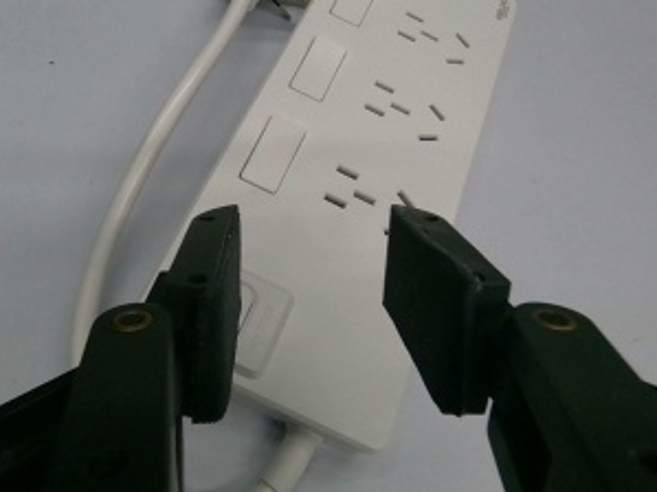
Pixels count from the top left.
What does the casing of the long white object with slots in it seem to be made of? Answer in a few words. Hard, smooth plastic
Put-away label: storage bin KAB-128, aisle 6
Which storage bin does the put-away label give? The label gives storage bin KAB-128.
Which one is more distant from the lens: pixel <513, 244> or the white power strip at <365, 187>? It would be pixel <513, 244>.
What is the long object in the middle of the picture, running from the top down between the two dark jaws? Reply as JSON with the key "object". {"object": "power strip"}
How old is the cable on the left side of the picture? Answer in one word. Unknown
